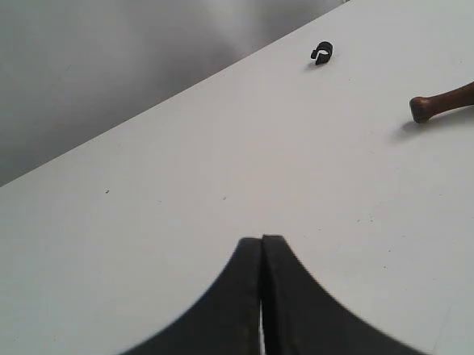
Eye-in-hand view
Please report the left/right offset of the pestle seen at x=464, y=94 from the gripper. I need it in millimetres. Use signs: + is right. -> 169
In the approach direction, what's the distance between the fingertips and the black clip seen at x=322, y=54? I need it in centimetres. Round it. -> 44
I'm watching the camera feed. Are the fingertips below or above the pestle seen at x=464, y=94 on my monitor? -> below
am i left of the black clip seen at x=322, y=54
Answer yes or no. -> yes
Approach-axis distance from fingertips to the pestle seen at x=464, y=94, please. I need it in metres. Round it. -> 0.23
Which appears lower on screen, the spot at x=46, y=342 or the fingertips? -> the spot at x=46, y=342
